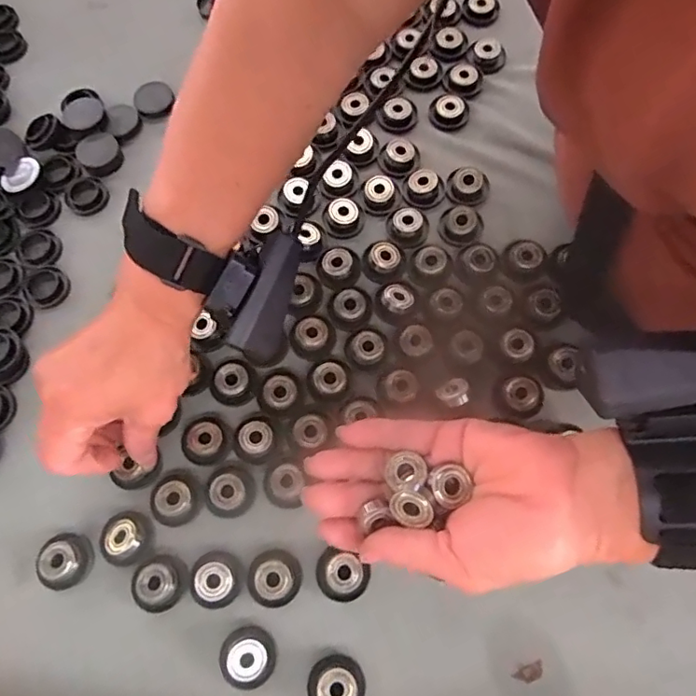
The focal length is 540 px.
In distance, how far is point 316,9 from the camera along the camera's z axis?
244 millimetres

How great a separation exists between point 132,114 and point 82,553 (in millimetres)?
342

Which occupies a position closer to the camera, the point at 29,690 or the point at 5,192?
the point at 29,690

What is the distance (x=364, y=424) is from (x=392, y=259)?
15.1cm

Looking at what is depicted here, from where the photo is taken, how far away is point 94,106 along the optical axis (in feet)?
1.47

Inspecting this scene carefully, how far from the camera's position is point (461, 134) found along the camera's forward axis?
0.44 meters

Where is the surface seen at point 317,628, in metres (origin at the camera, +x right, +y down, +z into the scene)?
(-0.018, 0.166, 0.323)

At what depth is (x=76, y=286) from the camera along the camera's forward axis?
403mm

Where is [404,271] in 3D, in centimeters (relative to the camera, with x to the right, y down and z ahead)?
(4.1, -5.6, 39.6)

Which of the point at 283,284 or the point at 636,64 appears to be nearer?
the point at 636,64

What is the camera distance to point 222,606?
326 millimetres

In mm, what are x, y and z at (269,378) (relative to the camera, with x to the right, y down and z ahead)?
(-53, 20, 365)

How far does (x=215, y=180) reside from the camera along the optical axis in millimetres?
273

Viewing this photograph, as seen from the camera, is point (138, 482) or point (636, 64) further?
point (138, 482)

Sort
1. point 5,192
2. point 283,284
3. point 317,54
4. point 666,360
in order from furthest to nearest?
point 5,192 → point 283,284 → point 317,54 → point 666,360

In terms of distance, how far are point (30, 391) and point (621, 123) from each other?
387mm

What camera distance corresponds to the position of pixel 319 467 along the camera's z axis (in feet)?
0.91

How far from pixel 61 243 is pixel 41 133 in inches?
3.99

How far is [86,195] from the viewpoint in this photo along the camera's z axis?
1.391ft

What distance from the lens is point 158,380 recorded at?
11.69 inches

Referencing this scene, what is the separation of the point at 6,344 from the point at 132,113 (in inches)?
8.44

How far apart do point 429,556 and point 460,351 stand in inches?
6.05

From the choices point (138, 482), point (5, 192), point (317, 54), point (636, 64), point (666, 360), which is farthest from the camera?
point (5, 192)
